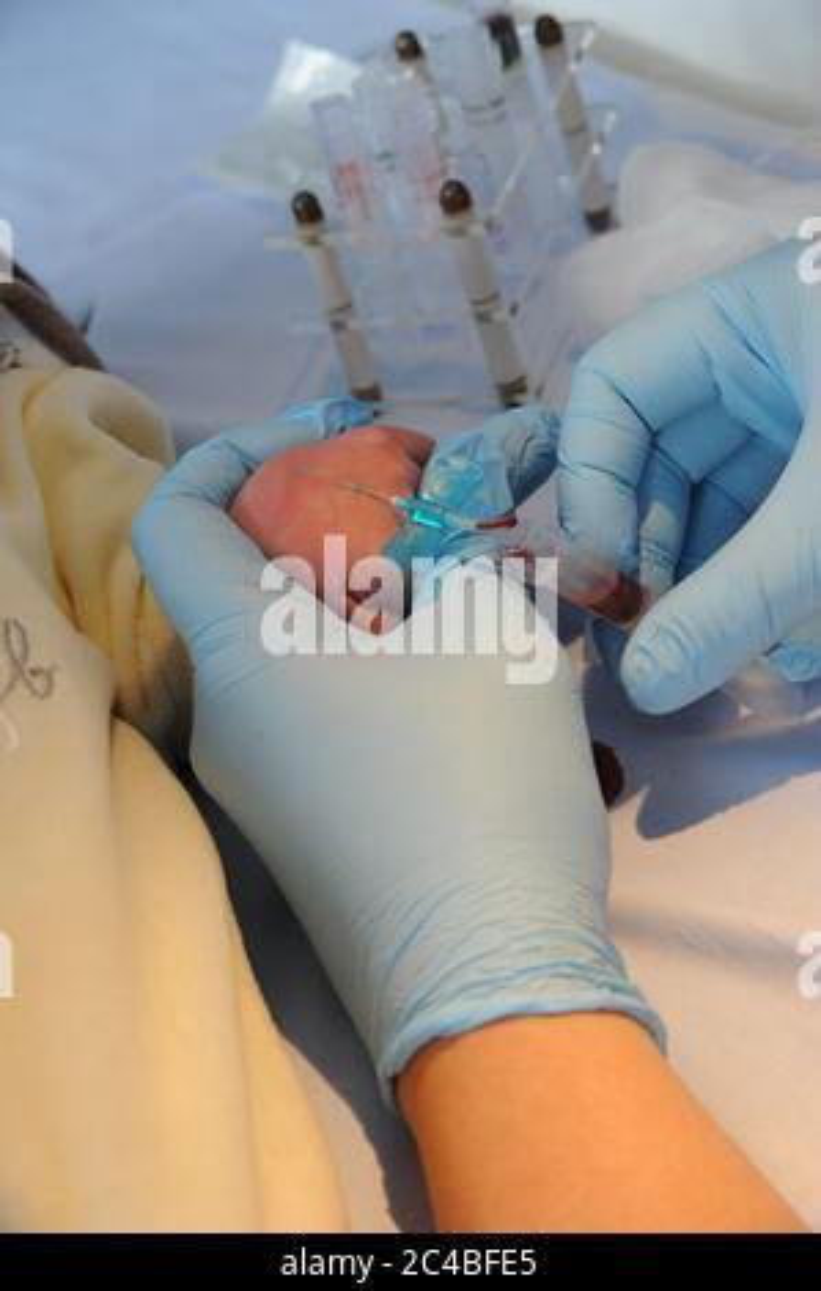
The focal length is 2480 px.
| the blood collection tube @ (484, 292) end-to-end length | 7.3 cm |
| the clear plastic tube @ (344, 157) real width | 1.2 cm |
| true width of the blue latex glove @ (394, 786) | 8.1 cm |
